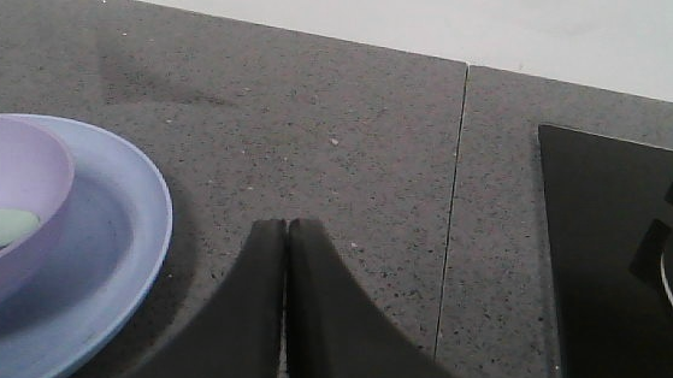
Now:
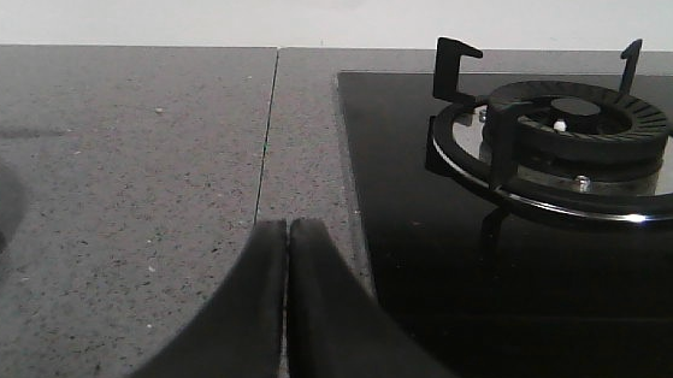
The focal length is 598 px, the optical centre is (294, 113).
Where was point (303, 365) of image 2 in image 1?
on the gripper
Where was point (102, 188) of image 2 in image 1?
hidden
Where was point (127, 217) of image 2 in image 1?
hidden
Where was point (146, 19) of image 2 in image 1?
[328, 9]
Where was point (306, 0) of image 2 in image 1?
[513, 17]
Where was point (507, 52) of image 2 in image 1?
out of view
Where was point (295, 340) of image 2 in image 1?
on the gripper
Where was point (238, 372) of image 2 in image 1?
on the gripper
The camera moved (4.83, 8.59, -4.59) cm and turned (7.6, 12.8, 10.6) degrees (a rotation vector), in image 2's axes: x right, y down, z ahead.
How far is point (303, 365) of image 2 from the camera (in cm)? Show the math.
Match in image 1: it moves with the camera, so can't triangulate
Estimated depth ≈ 8.4 cm
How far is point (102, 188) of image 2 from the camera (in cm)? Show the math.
Match in image 1: hidden, so can't triangulate
Estimated depth ≈ 35.3 cm
